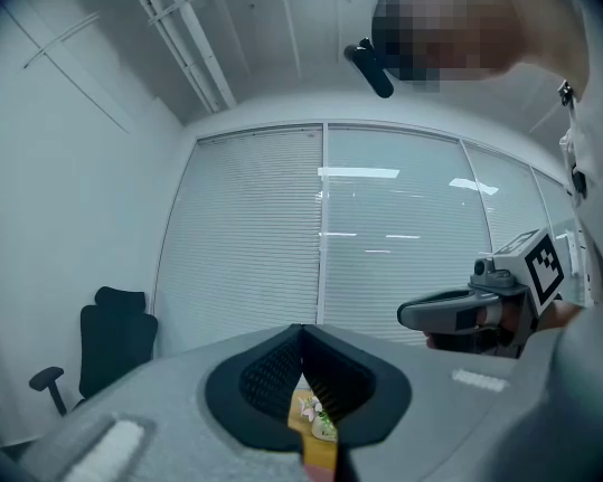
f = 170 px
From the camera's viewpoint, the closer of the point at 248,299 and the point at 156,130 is the point at 248,299.
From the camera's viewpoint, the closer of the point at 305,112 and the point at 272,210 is the point at 272,210.
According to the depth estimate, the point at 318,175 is 993 mm from the camera.
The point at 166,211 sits 1049 mm from the camera.
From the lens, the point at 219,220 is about 992 mm away.
